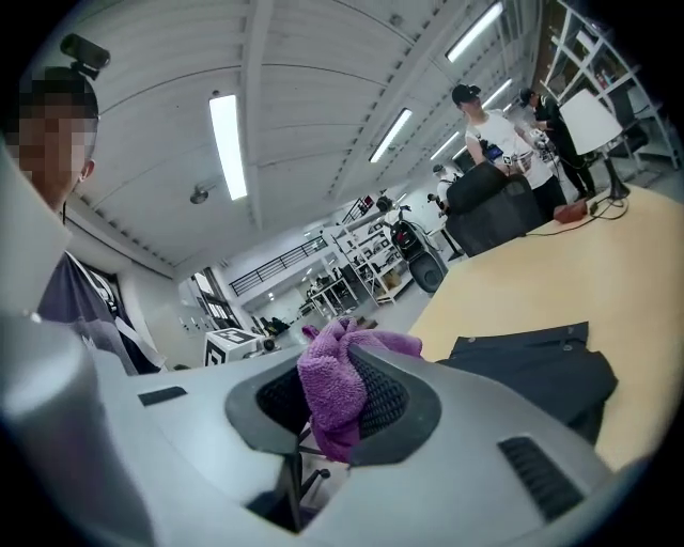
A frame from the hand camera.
- From this vantage point, how far off is point 481,266 (m)? Leave out the unit.
= 0.61
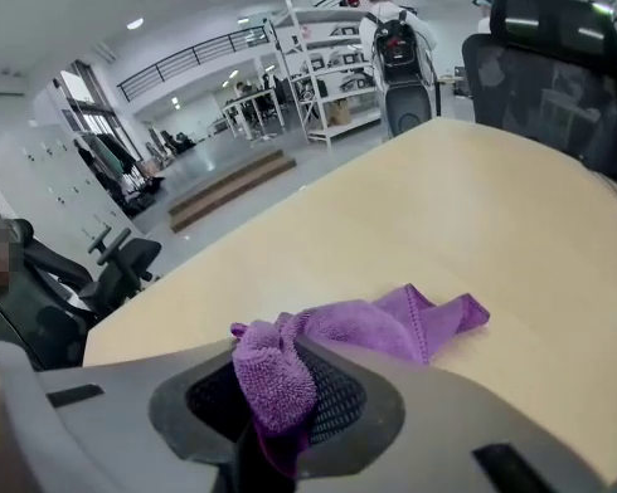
- From this vantage point, how far off is point 171,327 (m)? Leave out the unit.
= 0.18
